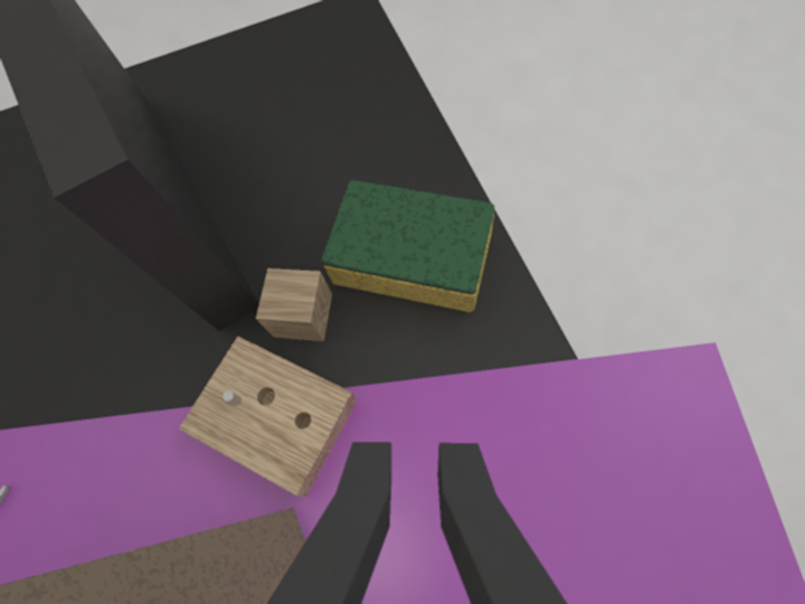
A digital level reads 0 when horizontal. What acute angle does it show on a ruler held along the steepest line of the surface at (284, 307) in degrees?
0°
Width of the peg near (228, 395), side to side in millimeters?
7 mm
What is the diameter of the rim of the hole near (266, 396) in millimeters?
12 mm
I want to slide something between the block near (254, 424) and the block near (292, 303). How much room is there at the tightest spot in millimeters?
14 mm
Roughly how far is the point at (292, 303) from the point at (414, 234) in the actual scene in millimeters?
97 mm
